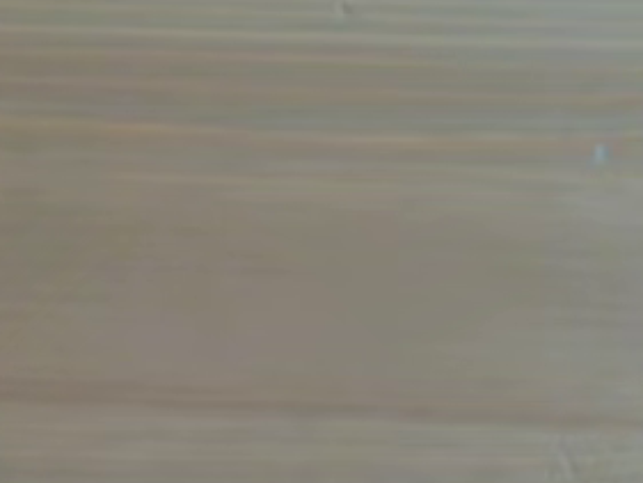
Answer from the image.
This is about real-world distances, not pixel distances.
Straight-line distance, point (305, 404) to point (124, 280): 4 cm.
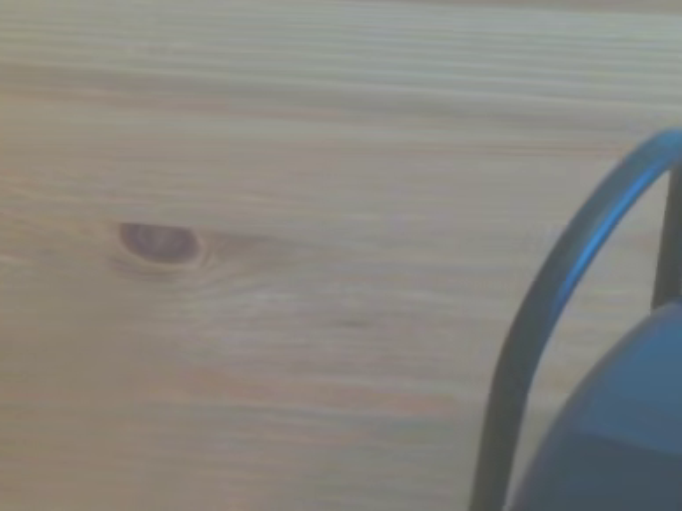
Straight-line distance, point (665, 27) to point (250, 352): 17 cm.
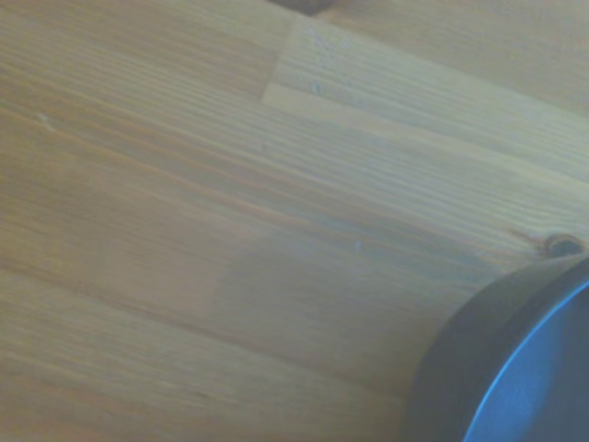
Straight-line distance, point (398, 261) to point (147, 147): 10 cm.
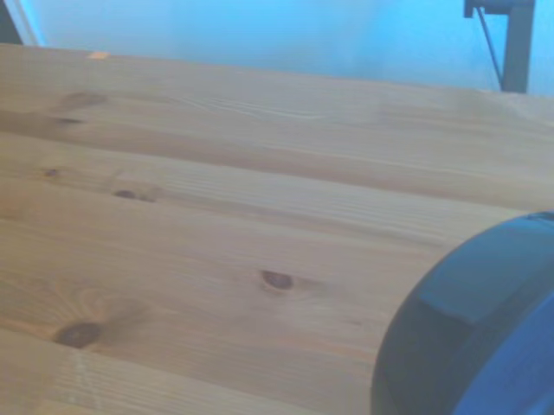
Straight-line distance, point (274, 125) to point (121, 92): 18 cm.
